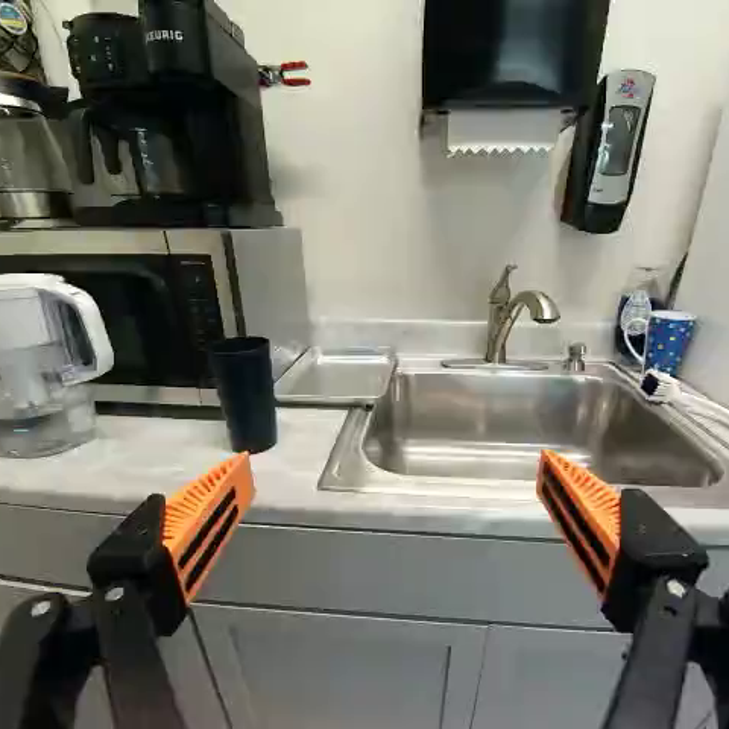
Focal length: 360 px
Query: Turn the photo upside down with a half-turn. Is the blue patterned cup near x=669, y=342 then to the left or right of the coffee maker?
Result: left
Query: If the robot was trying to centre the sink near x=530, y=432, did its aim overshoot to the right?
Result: no
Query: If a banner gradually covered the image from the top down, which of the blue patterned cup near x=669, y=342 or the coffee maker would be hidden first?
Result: the coffee maker
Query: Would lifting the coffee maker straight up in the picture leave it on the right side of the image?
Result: no
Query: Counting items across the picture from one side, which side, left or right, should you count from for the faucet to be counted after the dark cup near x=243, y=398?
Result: left
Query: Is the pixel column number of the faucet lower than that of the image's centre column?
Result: no
